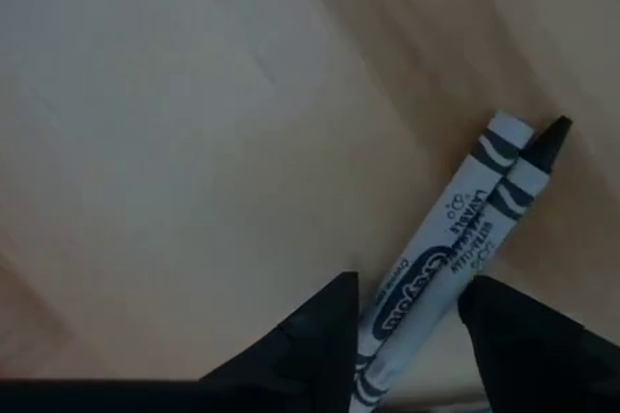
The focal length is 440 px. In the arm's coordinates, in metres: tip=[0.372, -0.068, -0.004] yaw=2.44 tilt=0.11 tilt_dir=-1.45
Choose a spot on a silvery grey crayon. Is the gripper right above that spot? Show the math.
Silvery grey crayon: at (460, 252)
Where the gripper would land: (413, 285)
Offset right in the image ≈ 0.010 m
Offset up in the image ≈ 0.012 m
Image right, in the arm's axes = (cos(yaw), sin(yaw)) = (cos(2.44), sin(2.44)) = (-0.764, 0.645)
Image up, in the arm's axes = (-sin(yaw), cos(yaw)) = (-0.645, -0.764)
Move = offset right × image right + offset up × image up = 0.010 × (-0.764, 0.645) + 0.012 × (-0.645, -0.764) = (-0.015, -0.003) m
Goal = tip + move = (0.372, -0.068) + (-0.015, -0.003) = (0.357, -0.071) m
Length of the move = √((-0.015)² + (-0.003)²) = 0.015 m
Lined up (within 0.02 m)? 0.015 < 0.02, so yes
